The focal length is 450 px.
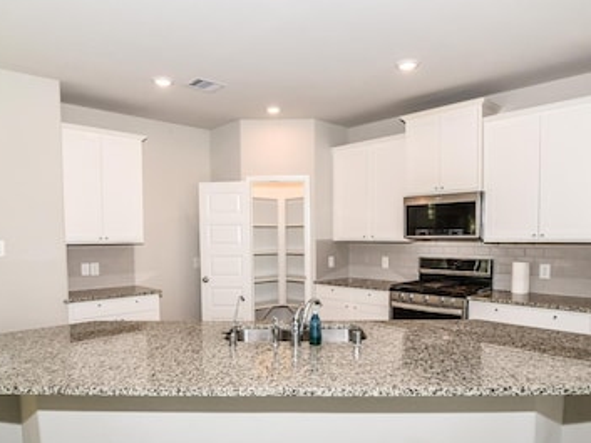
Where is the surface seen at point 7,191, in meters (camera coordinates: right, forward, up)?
(-2.01, 3.16, 0.20)

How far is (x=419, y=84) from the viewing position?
3.74 metres

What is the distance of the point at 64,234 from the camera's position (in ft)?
11.2

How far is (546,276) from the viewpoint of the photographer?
374 cm

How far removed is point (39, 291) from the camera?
327 cm

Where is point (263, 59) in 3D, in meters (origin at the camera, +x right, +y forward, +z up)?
(-0.22, 3.17, 1.09)

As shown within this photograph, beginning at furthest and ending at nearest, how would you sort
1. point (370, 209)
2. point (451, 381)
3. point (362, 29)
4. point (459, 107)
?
1. point (370, 209)
2. point (459, 107)
3. point (362, 29)
4. point (451, 381)

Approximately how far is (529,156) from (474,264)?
1131 millimetres

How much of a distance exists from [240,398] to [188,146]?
3829mm

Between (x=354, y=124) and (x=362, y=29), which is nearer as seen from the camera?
(x=362, y=29)

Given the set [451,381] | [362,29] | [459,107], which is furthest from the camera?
[459,107]

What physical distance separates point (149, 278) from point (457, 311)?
3.15 metres

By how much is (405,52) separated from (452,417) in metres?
2.30

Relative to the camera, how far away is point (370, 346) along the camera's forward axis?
207 centimetres

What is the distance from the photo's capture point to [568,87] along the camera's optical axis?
3.70m

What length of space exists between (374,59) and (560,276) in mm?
2323

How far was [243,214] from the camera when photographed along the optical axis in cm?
475

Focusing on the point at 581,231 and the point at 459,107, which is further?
the point at 459,107

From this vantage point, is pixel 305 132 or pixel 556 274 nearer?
pixel 556 274

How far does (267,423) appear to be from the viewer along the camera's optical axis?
1886 millimetres

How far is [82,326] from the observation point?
103 inches

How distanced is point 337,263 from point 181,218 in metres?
1.86

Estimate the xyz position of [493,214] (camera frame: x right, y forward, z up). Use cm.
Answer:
(166, 378, 4)
